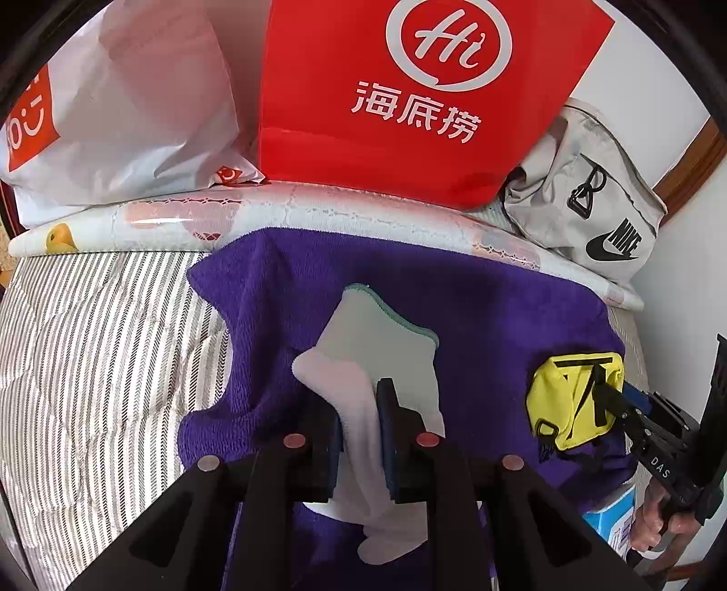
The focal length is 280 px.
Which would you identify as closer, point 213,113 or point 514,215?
point 213,113

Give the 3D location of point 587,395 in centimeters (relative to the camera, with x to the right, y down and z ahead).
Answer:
(18.4, 6.4, 16.2)

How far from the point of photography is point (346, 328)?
14.8cm

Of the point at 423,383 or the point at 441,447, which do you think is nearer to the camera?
the point at 441,447

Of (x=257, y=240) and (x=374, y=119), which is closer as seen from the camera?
(x=257, y=240)

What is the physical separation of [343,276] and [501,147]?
17.6 cm

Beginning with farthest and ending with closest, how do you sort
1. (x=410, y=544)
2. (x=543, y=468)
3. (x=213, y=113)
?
(x=543, y=468) → (x=213, y=113) → (x=410, y=544)

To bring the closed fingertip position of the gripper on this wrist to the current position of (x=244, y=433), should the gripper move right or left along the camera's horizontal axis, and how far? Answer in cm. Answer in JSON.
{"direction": "left", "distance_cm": 4.5}

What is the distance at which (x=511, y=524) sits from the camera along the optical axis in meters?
0.04

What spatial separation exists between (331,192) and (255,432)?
15.8cm

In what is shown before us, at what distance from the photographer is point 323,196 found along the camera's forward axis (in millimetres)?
174

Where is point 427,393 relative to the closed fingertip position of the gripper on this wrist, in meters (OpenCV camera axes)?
(0.037, 0.007, 0.011)

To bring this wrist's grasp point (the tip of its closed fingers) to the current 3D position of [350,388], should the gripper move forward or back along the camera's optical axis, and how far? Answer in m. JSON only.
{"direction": "back", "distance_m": 0.023}

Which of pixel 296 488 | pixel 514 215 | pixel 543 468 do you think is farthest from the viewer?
pixel 514 215

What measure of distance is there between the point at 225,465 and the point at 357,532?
9.5 cm

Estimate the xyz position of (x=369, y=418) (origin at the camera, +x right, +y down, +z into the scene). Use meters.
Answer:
(0.004, 0.039, 0.099)

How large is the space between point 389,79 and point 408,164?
78mm

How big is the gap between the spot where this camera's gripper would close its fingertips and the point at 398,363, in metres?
0.03

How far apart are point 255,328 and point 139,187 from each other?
5.25 inches

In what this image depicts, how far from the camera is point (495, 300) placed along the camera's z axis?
7.80 inches

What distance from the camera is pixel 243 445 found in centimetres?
9.6

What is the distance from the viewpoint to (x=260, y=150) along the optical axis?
18.6 cm

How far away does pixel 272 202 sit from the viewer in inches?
6.17

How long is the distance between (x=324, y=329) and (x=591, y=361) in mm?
220

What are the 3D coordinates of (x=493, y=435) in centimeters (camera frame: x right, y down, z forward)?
(9.3, 8.3, 16.5)

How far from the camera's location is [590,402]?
6.25 inches

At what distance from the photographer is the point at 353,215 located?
6.60 inches
